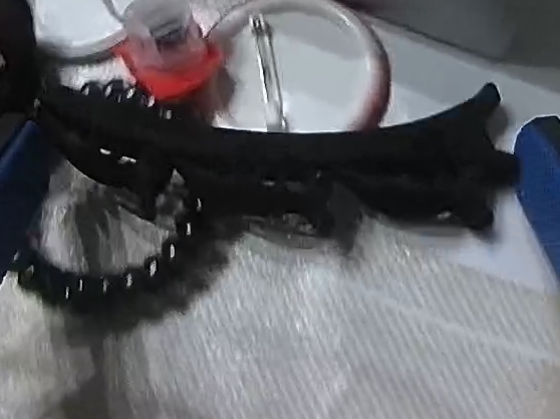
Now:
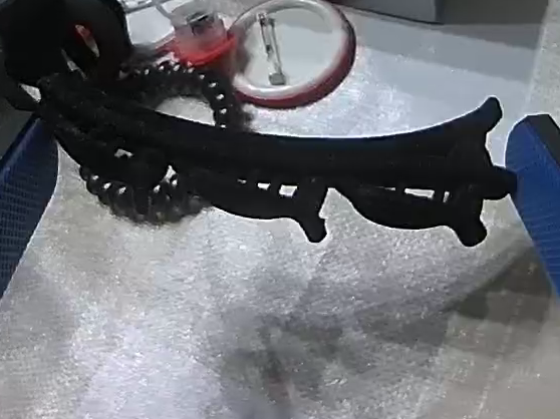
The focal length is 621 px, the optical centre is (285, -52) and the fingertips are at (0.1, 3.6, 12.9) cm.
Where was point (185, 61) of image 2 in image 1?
[143, 85]
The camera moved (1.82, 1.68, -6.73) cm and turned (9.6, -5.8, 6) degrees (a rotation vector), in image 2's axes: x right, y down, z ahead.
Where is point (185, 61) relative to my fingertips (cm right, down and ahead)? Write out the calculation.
Same point in image 1: (143, 85)
Lens distortion: small
With the camera's turn undone = (143, 85) rotated by (-9.6, 5.8, -6) degrees = (223, 208)
Parallax in y = 208 − 61 = 147 px
Pixels from centre = 208 − (-52) = 260 px
Depth = (focal length × move down − pixels from centre × move ahead) ÷ parallax = (621 × 1.68 − 260 × (-6.73)) ÷ 147 = (1043.28 − (-1749.8)) ÷ 147 = 2793.08 ÷ 147 = 19.0 cm
Right of the camera = (x − centre x) × depth ÷ focal length = (185 − 285) × 19.0 ÷ 621 = -3.1 cm
Down from the camera = (y − centre y) × depth ÷ focal length = (61 − (-52)) × 19.0 ÷ 621 = 3.5 cm
Offset = (right, down, depth) − fingertips = (-3.1, 3.5, 19.0) − (0.1, 3.6, 12.9) = (-3.2, -0.1, 6.1) cm
Would closing now pinch that exact spot? no
